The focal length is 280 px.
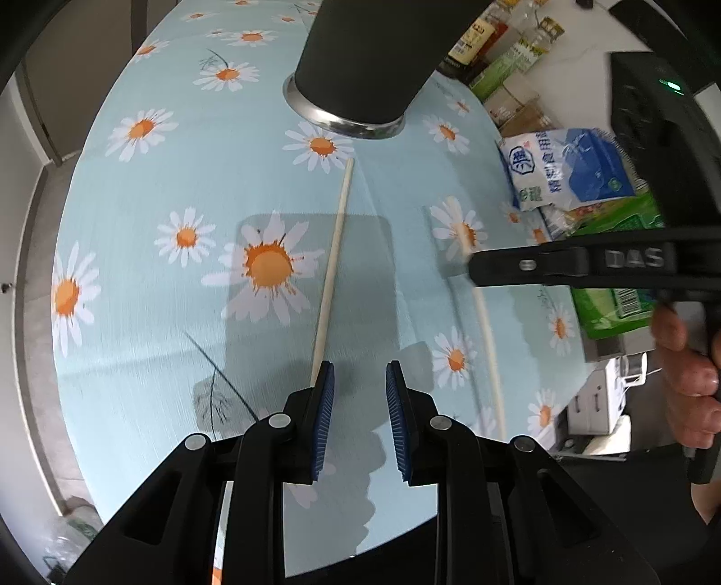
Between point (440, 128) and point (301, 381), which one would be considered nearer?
point (301, 381)

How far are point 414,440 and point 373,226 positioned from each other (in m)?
0.141

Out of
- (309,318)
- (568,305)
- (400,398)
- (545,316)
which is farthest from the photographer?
(568,305)

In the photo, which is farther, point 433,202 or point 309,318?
point 433,202

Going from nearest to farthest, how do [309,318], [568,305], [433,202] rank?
[309,318], [433,202], [568,305]

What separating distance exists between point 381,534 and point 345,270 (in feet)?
0.559

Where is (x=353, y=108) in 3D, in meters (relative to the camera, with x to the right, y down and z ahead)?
(-0.007, -0.149, 0.178)

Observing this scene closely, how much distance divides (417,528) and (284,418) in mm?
145

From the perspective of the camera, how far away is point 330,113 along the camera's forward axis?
18.3 cm

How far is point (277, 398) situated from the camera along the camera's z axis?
0.132m

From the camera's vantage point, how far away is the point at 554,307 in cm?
24.9

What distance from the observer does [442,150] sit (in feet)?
0.782

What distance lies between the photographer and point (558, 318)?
0.811 ft

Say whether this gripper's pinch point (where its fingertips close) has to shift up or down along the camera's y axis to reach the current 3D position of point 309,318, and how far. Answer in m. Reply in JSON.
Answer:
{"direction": "up", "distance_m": 0.025}

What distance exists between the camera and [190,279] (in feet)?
0.422

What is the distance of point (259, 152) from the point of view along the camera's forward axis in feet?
0.534

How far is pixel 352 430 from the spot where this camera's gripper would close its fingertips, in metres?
0.039

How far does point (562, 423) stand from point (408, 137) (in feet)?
6.717

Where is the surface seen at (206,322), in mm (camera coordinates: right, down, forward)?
(-80, 11, 127)

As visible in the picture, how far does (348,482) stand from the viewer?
0.435 ft

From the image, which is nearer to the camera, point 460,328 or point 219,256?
point 219,256

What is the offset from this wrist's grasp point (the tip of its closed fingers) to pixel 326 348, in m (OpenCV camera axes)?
(-0.019, -0.009, 0.018)

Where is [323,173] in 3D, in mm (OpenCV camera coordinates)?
(-27, -89, 177)

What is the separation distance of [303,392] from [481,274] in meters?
0.108

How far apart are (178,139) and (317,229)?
128 millimetres

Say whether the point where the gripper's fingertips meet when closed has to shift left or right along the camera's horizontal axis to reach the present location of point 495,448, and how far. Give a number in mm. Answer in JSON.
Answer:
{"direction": "right", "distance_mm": 41}

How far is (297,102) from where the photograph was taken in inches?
7.11
